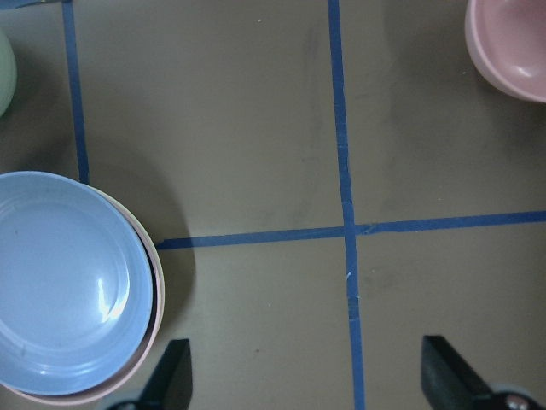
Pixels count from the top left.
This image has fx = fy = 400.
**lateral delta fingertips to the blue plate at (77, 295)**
left by 200 millimeters

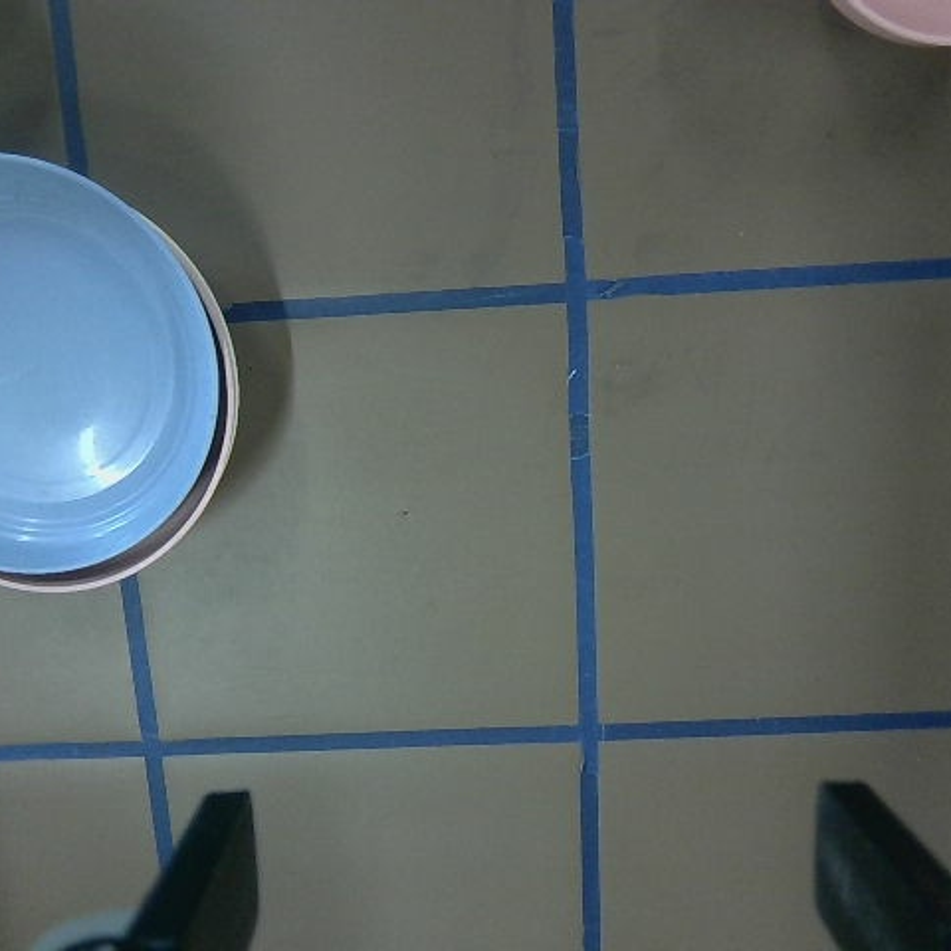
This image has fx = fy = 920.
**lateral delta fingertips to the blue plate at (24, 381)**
left by 238 millimeters

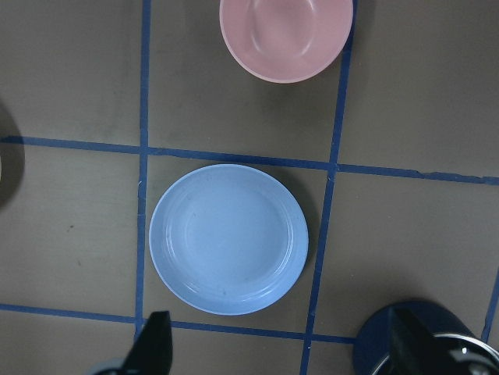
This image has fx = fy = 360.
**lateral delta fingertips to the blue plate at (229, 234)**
left by 43 millimeters

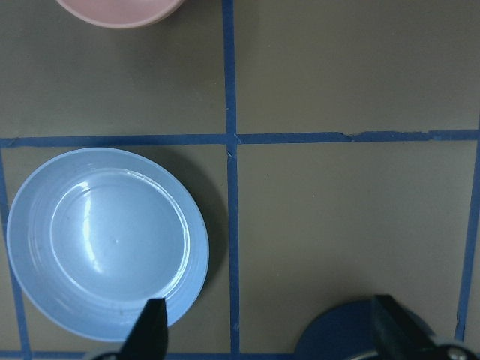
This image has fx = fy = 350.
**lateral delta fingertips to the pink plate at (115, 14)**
left by 118 millimeters

